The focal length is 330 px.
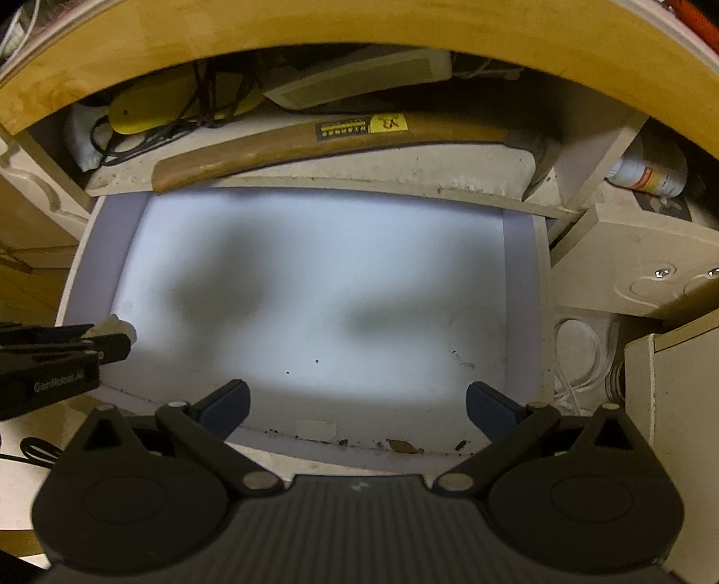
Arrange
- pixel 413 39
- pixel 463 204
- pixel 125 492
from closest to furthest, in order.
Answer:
pixel 125 492 < pixel 413 39 < pixel 463 204

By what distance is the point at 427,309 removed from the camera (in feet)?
0.93

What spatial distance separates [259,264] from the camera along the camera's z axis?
0.30 metres

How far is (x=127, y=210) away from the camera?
1.003 ft

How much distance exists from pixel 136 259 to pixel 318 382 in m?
0.25

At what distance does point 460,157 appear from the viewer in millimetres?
228

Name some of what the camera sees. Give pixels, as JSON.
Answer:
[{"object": "white bottle", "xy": [647, 175]}]

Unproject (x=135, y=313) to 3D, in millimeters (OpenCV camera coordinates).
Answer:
(-230, 11, 297)

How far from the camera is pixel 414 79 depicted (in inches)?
7.86

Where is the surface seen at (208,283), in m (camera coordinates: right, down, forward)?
(-0.142, -0.019, 0.302)

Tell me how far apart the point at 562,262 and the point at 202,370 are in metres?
0.32

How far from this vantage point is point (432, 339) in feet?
0.91

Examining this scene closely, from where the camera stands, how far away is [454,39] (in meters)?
0.10

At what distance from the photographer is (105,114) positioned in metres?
0.21

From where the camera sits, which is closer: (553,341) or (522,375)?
(553,341)

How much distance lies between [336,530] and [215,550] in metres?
0.02

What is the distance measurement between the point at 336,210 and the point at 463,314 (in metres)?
0.15

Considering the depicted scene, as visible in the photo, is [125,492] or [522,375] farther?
[522,375]
